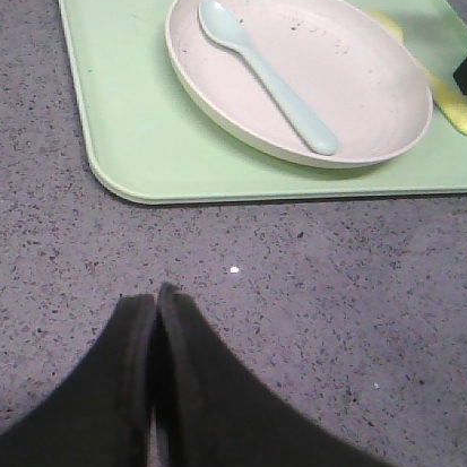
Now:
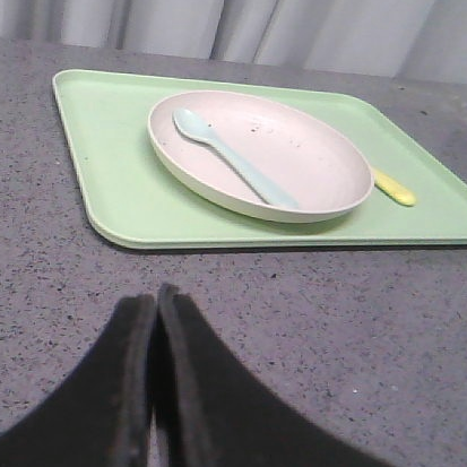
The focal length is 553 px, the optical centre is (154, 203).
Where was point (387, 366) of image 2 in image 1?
[416, 355]
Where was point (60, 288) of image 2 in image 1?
[53, 257]
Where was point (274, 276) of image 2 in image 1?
[300, 236]
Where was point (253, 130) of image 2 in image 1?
[293, 28]
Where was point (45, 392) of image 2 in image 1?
[32, 397]
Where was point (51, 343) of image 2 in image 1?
[40, 331]
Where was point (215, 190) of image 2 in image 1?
[241, 128]
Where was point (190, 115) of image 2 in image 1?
[218, 10]
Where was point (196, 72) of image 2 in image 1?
out of view
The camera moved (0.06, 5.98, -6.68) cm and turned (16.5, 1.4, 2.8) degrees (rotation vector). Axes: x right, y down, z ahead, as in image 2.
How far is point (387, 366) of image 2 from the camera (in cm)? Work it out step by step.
Same point in image 1: (416, 355)
Lens distortion: small
Corrected for the turn = (416, 355) rotated by (-16.5, -1.4, -2.8) degrees = (444, 528)
Disparity in y = 528 - 366 = 162 px
Pixels from centre = 528 - 203 = 325 px
Depth = (focal length · move down - pixels from centre · move ahead) / disparity = (553 · 5.98 - 325 · (-6.68)) / 162 = (3306.94 - (-2171)) / 162 = 5477.94 / 162 = 33.8 cm
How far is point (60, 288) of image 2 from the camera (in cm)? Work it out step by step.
Same point in image 1: (53, 257)
Lens distortion: small
Corrected for the turn = (53, 257) rotated by (-16.5, -1.4, -2.8) degrees = (38, 434)
Disparity in y = 434 - 288 = 146 px
Pixels from centre = 434 - 203 = 231 px
Depth = (focal length · move down - pixels from centre · move ahead) / disparity = (553 · 5.98 - 231 · (-6.68)) / 146 = (3306.94 - (-1543.08)) / 146 = 4850.02 / 146 = 33.2 cm
